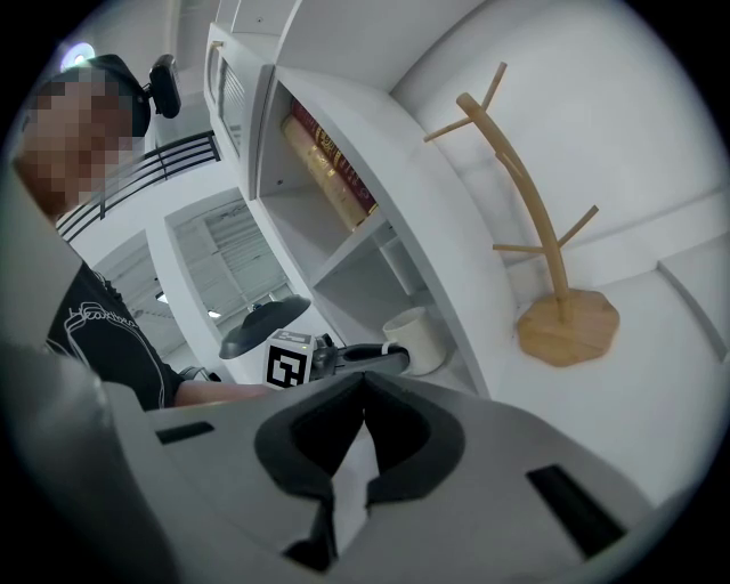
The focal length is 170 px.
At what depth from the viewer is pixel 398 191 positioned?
0.14 meters

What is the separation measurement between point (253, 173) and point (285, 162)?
0.07 meters

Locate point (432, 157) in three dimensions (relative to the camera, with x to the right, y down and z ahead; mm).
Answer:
(100, -195, 209)

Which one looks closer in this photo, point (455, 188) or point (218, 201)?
point (455, 188)

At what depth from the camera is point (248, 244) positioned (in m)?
2.68

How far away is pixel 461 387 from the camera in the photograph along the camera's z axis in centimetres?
20.5

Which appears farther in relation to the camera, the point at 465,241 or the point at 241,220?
the point at 241,220

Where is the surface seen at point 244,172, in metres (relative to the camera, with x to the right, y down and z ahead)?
(-0.259, -0.252, 0.283)

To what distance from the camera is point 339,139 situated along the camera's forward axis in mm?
126

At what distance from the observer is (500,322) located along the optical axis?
8.04 inches

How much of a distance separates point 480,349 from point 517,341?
13.0 cm

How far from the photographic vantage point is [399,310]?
1.534 ft

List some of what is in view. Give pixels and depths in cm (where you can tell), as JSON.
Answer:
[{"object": "wooden mug tree", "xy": [546, 228]}, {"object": "cup", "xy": [412, 340], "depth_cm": 25.3}]

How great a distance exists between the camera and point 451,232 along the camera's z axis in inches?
6.77

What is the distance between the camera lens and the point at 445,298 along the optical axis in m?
0.14

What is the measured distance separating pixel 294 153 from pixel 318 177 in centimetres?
14.7

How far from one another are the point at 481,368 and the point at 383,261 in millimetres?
368

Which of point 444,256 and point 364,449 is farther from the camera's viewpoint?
point 364,449
